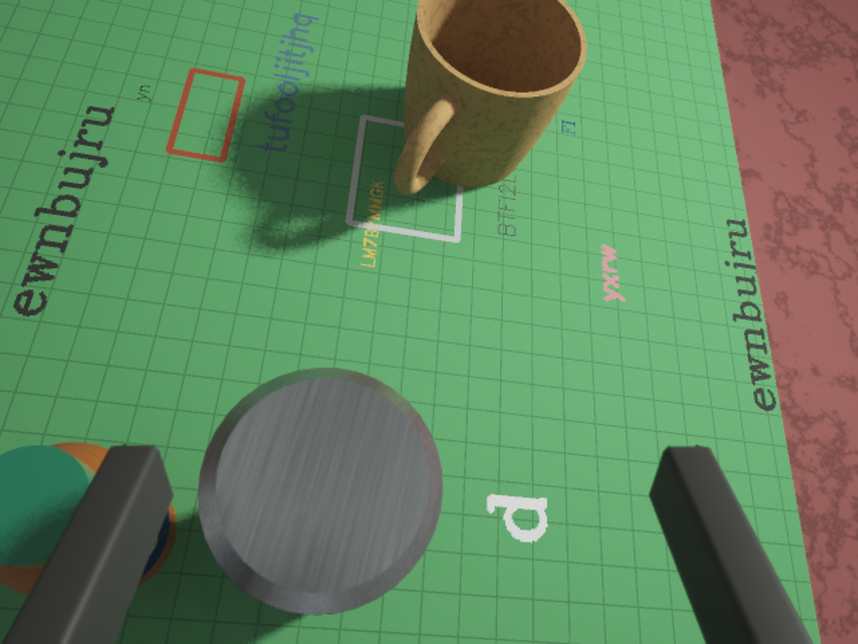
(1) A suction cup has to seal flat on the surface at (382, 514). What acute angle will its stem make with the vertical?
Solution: 0°
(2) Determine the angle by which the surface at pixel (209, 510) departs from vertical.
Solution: 45°
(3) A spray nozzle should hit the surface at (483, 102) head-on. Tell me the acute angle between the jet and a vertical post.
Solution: 89°
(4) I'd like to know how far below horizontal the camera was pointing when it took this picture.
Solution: 64°
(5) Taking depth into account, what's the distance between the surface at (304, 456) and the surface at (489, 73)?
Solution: 28.1 centimetres
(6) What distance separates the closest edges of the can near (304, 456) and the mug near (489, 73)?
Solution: 12.3 centimetres
